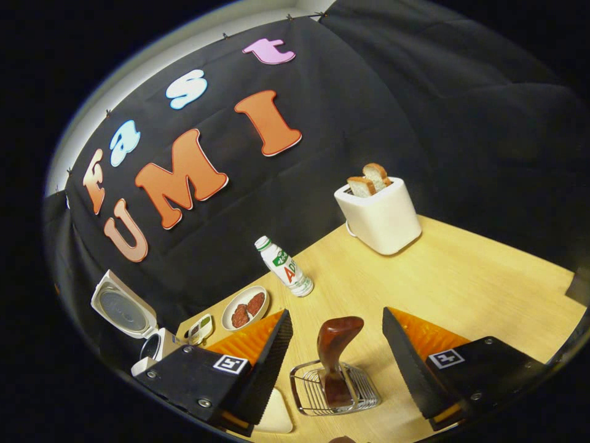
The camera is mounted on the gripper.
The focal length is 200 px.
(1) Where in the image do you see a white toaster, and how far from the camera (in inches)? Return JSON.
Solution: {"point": [379, 212], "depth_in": 13}
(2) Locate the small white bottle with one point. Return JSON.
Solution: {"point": [285, 267]}
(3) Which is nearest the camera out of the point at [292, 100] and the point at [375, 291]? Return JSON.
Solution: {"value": "point at [375, 291]"}
